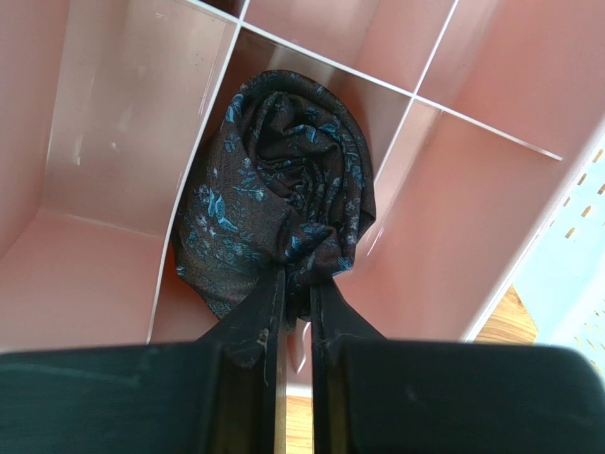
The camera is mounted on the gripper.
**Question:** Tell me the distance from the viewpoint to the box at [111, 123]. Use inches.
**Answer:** Looks like 7.0 inches.

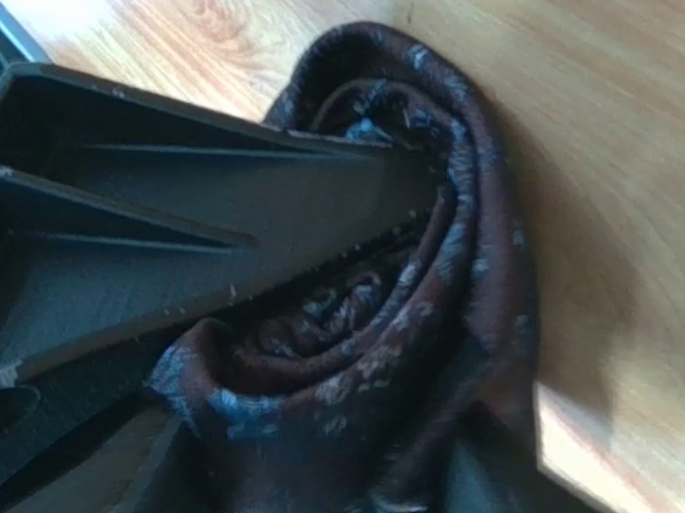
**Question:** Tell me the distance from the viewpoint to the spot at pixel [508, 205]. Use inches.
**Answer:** Looks like 5.5 inches.

